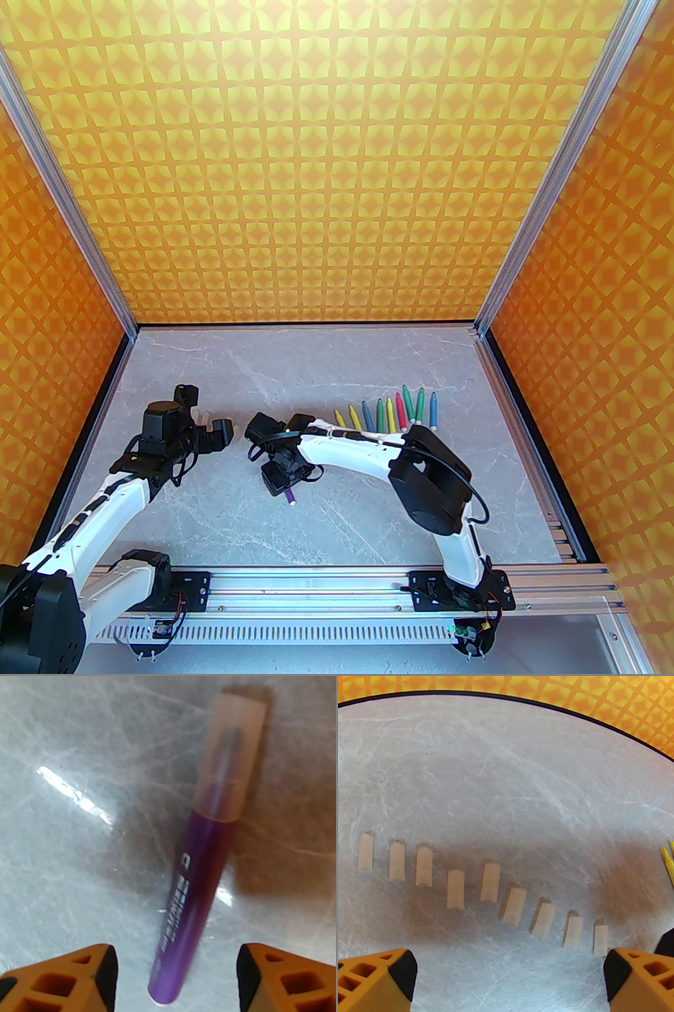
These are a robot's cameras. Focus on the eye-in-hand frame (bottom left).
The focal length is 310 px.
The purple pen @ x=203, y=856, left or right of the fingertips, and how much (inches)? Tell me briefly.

I'd say 0.3 in right.

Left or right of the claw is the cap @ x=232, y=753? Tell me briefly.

From what I can see, right.

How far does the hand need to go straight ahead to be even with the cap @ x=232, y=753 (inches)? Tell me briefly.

Roughly 1.1 in.

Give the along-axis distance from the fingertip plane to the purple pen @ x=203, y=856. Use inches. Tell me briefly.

About 0.7 in, forward only.

